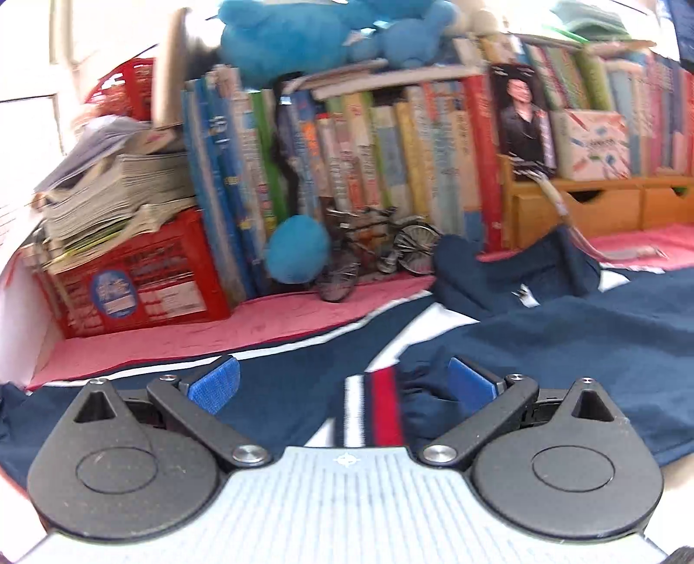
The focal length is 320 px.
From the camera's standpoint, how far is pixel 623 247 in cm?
30.2

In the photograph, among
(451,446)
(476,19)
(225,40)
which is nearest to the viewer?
(451,446)

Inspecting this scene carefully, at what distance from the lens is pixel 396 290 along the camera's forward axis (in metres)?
0.345

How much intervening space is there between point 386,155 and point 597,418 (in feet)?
1.168

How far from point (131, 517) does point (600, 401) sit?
0.115 metres

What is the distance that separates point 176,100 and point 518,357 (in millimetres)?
399

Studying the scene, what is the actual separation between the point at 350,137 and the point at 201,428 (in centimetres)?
34.7

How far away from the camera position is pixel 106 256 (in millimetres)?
345

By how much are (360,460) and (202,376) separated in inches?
2.62

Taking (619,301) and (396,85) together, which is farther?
(396,85)

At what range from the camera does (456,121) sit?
0.335m

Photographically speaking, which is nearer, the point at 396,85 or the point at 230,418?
the point at 230,418

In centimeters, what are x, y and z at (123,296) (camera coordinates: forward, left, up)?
(37.0, 30.9, -2.2)

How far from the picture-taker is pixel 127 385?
0.243 metres

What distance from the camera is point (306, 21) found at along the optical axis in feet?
0.898

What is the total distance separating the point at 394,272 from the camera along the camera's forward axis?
0.371m

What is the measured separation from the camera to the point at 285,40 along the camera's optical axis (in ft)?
0.924

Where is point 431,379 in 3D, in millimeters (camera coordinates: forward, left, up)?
(170, -47, -55)

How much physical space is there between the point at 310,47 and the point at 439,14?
0.160 meters

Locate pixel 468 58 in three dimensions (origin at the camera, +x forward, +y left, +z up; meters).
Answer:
(0.325, -0.156, 0.288)

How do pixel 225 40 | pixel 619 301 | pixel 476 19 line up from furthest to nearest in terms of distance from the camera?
pixel 476 19
pixel 225 40
pixel 619 301

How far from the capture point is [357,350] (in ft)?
0.791
